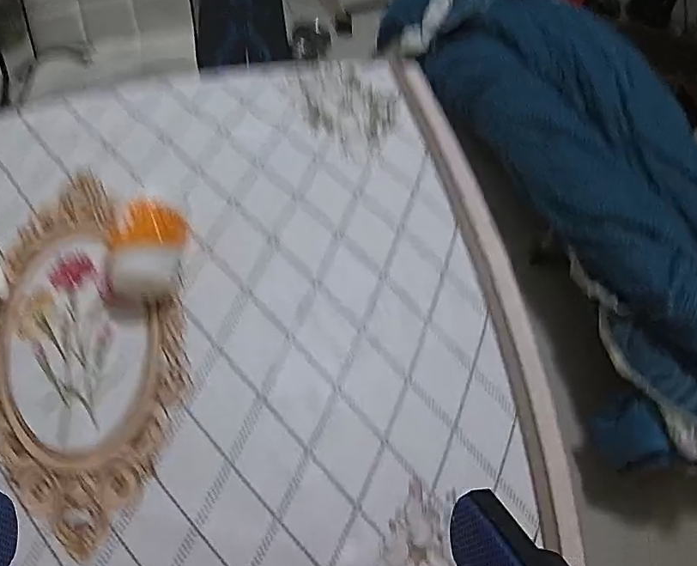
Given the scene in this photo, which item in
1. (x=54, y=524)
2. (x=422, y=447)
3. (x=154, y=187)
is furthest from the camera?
(x=154, y=187)

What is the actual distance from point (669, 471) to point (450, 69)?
52.76 inches

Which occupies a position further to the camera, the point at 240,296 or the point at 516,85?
the point at 516,85

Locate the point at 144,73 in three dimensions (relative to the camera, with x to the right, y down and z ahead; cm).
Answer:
(-44.2, -49.5, 107.4)

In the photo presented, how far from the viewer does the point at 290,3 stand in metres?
2.023

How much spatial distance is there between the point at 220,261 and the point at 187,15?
0.941 m

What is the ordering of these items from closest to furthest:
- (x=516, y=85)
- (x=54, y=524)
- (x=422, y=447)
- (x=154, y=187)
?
(x=54, y=524) → (x=422, y=447) → (x=154, y=187) → (x=516, y=85)

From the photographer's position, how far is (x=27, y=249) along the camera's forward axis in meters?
0.482

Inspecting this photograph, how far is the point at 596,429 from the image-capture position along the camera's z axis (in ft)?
3.770

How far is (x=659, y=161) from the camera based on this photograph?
4.050ft

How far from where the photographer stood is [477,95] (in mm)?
1453

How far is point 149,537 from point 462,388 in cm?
31.6

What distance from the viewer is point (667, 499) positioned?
1.200m

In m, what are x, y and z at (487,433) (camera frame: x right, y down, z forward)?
(0.137, 0.137, 0.474)

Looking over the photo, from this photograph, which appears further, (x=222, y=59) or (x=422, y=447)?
(x=222, y=59)

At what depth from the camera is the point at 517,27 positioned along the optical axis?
4.801ft

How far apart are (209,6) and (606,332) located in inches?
64.13

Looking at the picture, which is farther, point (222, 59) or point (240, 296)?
point (222, 59)

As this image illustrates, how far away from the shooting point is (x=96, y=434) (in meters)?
0.406

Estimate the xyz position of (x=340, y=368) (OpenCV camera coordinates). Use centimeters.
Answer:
(-0.7, 7.8, 48.0)

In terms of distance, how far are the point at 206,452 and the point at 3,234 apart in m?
0.335

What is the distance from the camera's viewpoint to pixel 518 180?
1366 millimetres

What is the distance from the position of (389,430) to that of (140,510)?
0.230 m
